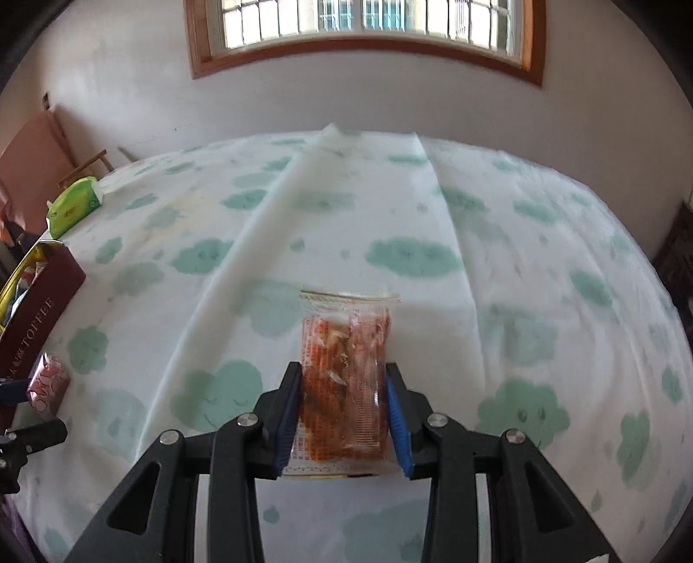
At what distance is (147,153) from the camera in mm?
1112

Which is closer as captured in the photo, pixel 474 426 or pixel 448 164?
pixel 474 426

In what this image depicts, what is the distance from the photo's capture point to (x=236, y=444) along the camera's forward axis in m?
0.065

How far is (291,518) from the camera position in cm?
8.5

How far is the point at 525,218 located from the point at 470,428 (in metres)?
0.240

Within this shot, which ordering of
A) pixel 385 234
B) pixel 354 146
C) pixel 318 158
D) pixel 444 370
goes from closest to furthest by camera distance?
1. pixel 444 370
2. pixel 385 234
3. pixel 318 158
4. pixel 354 146

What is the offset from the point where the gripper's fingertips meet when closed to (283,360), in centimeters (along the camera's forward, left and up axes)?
(0.8, 3.2, 0.4)

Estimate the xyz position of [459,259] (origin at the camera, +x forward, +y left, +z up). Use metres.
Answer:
(0.185, -0.090, 0.030)

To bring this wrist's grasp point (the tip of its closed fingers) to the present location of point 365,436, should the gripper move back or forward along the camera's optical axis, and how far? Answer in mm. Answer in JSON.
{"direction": "back", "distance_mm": 30}

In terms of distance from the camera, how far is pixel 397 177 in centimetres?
27.8

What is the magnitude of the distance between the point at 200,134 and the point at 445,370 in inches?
58.07

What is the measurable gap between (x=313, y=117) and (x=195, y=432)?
3.865 feet

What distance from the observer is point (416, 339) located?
0.470ft

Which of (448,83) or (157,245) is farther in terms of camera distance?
(448,83)

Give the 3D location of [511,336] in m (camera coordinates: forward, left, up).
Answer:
(0.141, -0.106, -0.023)

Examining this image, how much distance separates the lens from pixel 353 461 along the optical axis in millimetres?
102

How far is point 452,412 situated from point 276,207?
0.208m

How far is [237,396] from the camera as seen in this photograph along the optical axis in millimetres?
124

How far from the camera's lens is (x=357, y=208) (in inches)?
9.12

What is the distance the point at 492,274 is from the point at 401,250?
7.2cm

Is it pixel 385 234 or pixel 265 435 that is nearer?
pixel 265 435

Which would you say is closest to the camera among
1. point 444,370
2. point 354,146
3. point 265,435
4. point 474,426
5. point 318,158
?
point 265,435

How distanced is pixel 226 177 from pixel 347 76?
0.879 m

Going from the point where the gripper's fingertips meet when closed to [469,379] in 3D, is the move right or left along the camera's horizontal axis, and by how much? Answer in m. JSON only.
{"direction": "right", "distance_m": 0.067}

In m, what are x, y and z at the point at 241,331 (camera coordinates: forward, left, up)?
(0.150, 0.059, -0.019)

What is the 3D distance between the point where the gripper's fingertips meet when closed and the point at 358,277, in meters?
0.070

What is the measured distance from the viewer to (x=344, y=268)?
181 mm
